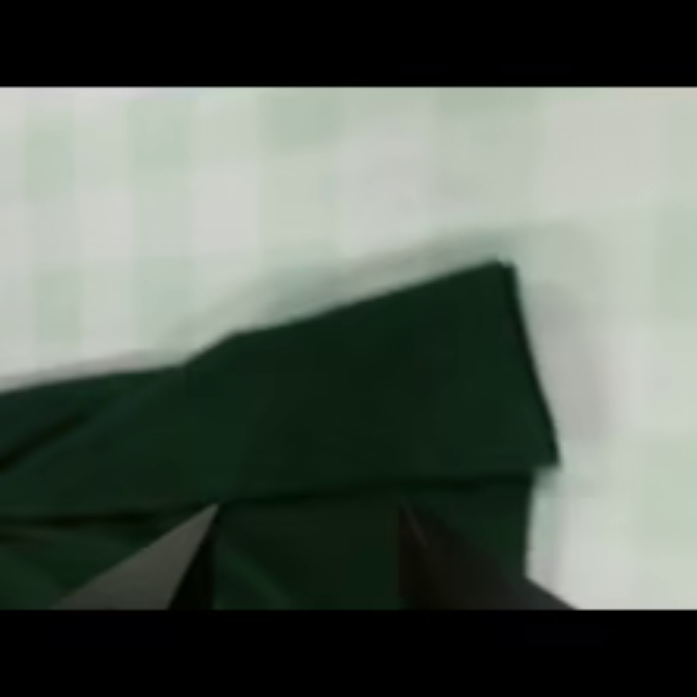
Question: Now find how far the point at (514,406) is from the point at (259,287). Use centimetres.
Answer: 12.8 cm

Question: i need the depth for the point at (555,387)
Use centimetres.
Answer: 26.6 cm

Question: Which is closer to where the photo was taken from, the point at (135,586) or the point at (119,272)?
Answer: the point at (135,586)

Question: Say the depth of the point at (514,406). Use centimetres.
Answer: 27.0 cm

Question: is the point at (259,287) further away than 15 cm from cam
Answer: yes

